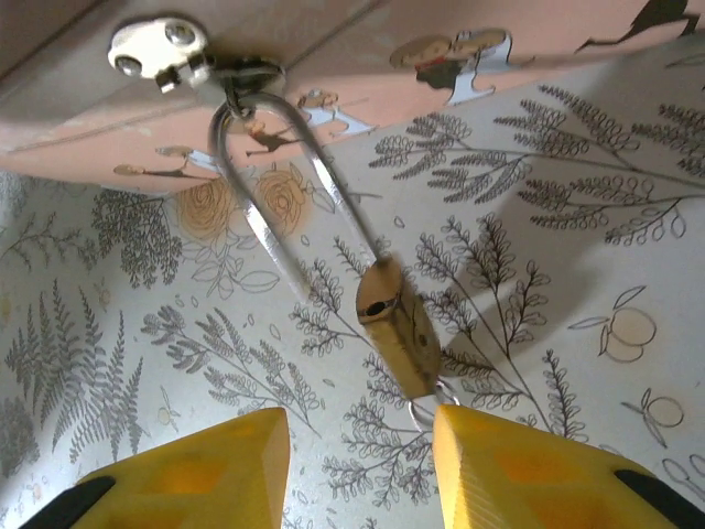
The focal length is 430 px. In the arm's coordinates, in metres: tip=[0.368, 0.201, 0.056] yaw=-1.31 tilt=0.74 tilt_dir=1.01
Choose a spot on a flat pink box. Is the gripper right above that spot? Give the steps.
Flat pink box: at (364, 45)
Going straight down, the gripper lands at: (410, 402)
Offset right in the picture ~ 0.005 m, ignoring height (the point only appears left of the landing spot because of the viewpoint)
Offset up in the picture ~ 0.082 m
Picture right, in the arm's axes = (cos(yaw), sin(yaw)) = (cos(-1.31), sin(-1.31)) = (0.258, -0.966)
Picture up, in the arm's axes = (-sin(yaw), cos(yaw)) = (0.966, 0.258)
Move = offset right * picture right + offset up * picture up = 0.005 * (0.258, -0.966) + 0.082 * (0.966, 0.258) = (0.081, 0.016) m
New position = tip + move = (0.368, 0.201) + (0.081, 0.016) = (0.449, 0.217) m
Length of the move = sqrt(0.081**2 + 0.016**2) = 0.083 m
Lined up (within 0.02 m)? 0.083 >= 0.02, so no
